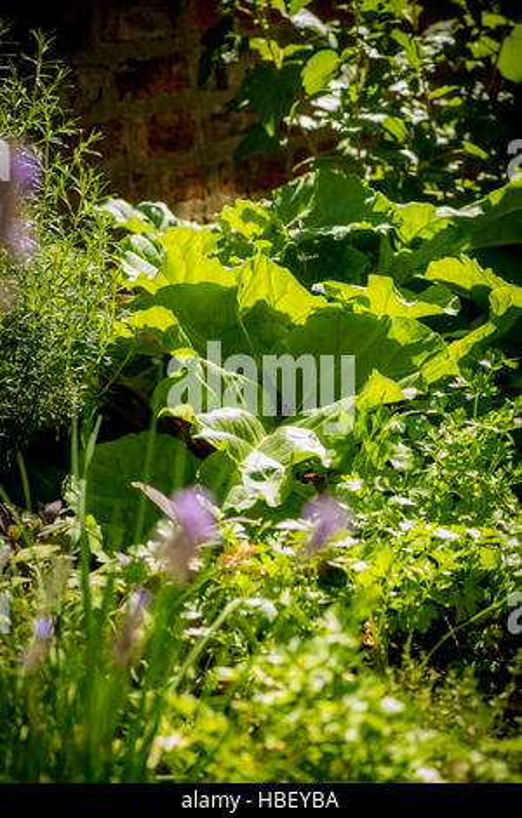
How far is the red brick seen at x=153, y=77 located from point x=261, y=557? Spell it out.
one hundred eighty-eight centimetres
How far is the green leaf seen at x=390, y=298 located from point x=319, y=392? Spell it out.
twenty-three centimetres
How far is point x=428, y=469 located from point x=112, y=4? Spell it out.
one hundred seventy-nine centimetres
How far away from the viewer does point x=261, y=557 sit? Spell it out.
one hundred eighty-eight centimetres
